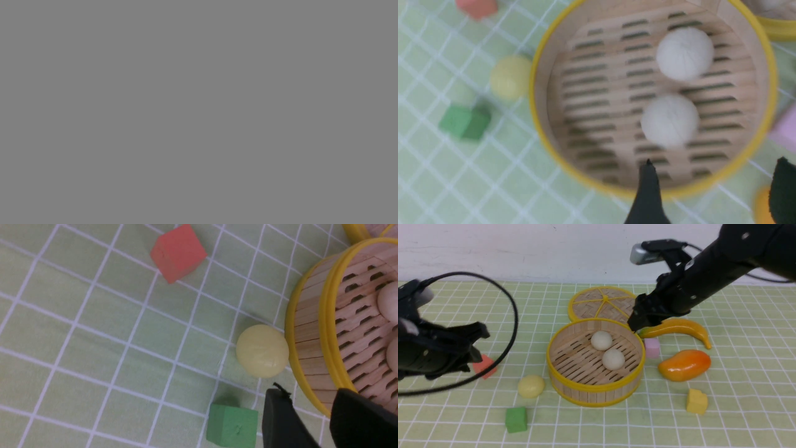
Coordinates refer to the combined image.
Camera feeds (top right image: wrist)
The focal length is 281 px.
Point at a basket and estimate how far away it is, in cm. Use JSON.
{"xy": [541, 74], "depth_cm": 29.7}
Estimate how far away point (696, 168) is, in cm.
25.9
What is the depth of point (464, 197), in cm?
35.6
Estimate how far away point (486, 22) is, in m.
0.405
